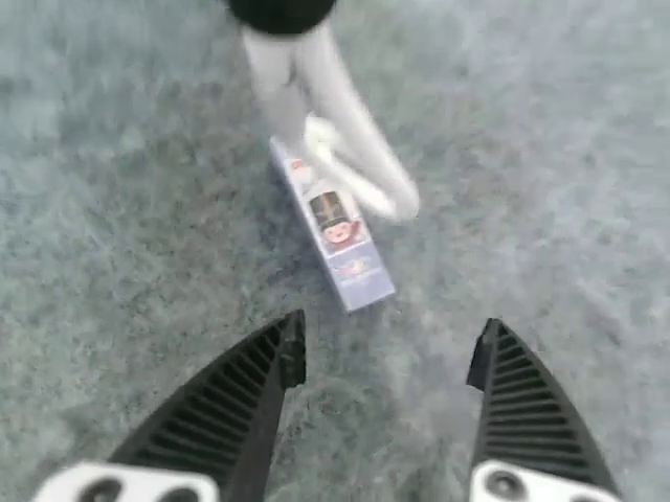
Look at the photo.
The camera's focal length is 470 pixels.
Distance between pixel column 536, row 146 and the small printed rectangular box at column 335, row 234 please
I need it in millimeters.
around 98 millimeters

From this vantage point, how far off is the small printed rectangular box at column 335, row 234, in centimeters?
around 15.1 centimeters

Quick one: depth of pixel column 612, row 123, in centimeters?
around 20.0 centimeters

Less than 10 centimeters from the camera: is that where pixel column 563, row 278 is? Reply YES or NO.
NO

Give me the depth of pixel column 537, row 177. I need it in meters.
around 0.189 meters

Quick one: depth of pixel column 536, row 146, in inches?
around 7.6 inches

